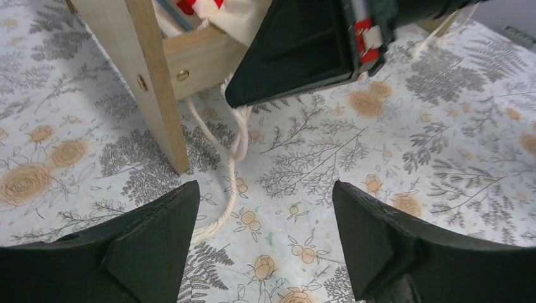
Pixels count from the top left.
Distance from the jaw tips to the floral cloth near x=419, y=132 along the approach axis? -> approx. 15.0 centimetres
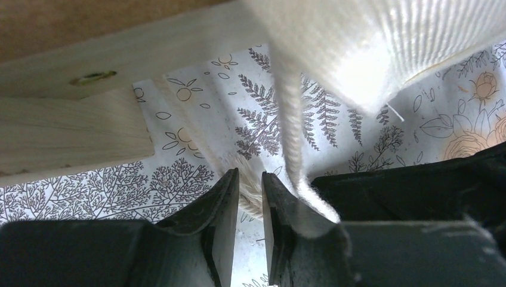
Distance from the jaw tips to the floral cloth near x=450, y=107 along the approach axis? -> approx. 5.5 centimetres
